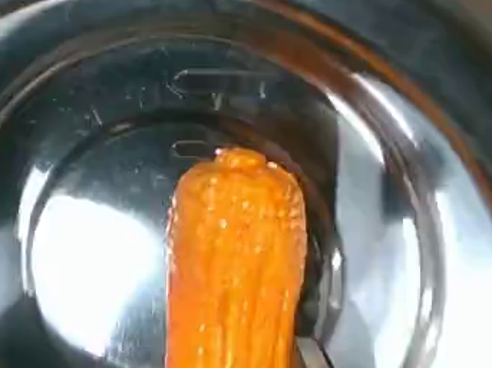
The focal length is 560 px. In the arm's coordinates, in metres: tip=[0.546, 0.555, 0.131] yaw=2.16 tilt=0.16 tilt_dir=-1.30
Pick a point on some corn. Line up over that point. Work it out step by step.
Corn: at (235, 228)
Where the gripper would land: (197, 245)
Offset right in the picture ≈ 0.026 m
Offset up in the picture ≈ 0.033 m
Picture right, in the arm's axes = (cos(yaw), sin(yaw)) = (cos(2.16), sin(2.16)) = (-0.556, 0.831)
Picture up, in the arm's axes = (-sin(yaw), cos(yaw)) = (-0.831, -0.556)
Move = offset right · picture right + offset up · picture up = 0.026 · (-0.556, 0.831) + 0.033 · (-0.831, -0.556) = (-0.042, 0.003) m
New position = tip + move = (0.546, 0.555) + (-0.042, 0.003) = (0.504, 0.558) m
Distance to move = √((-0.042)² + 0.003²) = 0.042 m
Lined up before moving (within 0.02 m)? 0.042 ≥ 0.02, so no
